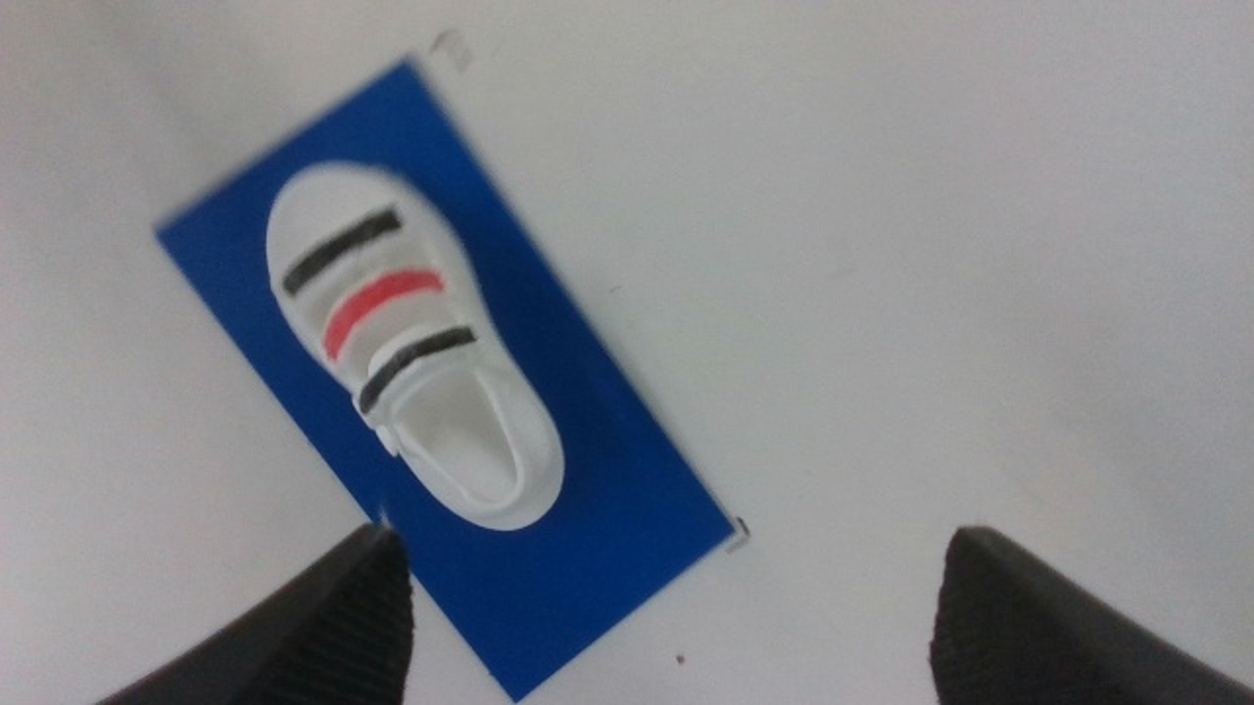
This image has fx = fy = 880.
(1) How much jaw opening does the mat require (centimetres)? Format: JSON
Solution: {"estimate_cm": 9.8}
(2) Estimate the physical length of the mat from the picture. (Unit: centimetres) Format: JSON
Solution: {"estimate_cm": 19.5}
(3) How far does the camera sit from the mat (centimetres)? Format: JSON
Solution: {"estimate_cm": 30.7}
